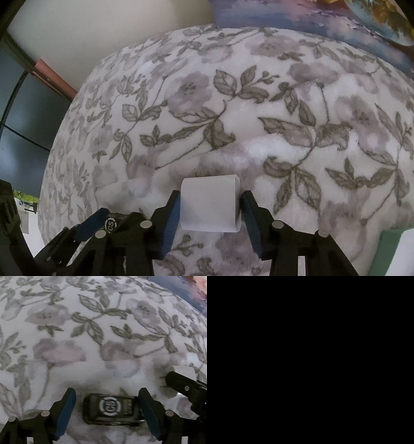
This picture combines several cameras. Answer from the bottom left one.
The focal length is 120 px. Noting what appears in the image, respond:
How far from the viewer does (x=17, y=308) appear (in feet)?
0.53

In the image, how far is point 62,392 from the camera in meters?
0.12

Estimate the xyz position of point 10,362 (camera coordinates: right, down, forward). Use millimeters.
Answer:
(-123, 4, 124)

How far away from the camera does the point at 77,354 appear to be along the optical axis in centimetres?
14.3

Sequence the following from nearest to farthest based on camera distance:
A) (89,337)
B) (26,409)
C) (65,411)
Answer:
(65,411) < (26,409) < (89,337)

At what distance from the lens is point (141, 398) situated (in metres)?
0.10

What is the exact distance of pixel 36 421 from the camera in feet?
0.22

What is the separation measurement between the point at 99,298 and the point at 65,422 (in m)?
0.20

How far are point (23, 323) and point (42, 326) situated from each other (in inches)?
1.51

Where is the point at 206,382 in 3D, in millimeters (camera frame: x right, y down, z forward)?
(190, 43, 158)

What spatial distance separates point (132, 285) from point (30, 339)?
0.24 metres

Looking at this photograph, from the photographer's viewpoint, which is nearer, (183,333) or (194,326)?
(183,333)

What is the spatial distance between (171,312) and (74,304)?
19.9 cm

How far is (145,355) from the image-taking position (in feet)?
0.52

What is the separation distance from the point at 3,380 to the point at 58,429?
111 millimetres

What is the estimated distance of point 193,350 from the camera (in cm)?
18.4

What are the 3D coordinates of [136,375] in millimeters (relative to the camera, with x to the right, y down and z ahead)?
(39, 19, 140)

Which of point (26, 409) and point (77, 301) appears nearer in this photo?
point (26, 409)

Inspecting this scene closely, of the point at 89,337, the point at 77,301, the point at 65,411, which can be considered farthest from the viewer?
the point at 77,301

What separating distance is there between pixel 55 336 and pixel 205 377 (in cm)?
26.2

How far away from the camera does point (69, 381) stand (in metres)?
0.13

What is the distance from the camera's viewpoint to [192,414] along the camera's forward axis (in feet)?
0.44

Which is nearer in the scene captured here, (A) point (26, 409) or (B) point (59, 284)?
(A) point (26, 409)
